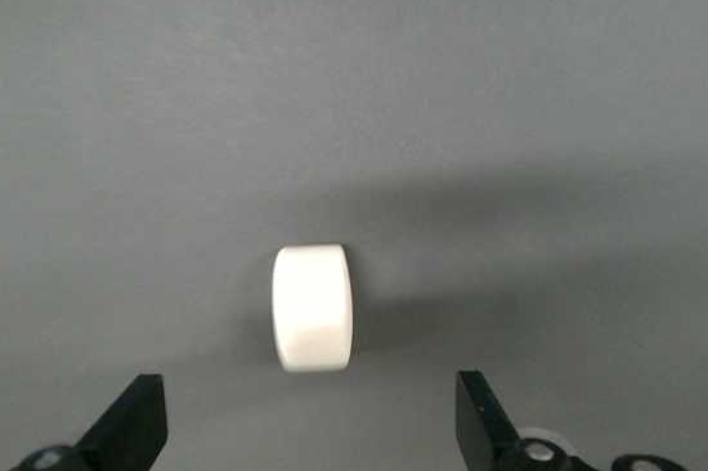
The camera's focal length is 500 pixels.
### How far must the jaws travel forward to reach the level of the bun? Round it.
roughly 3 inches

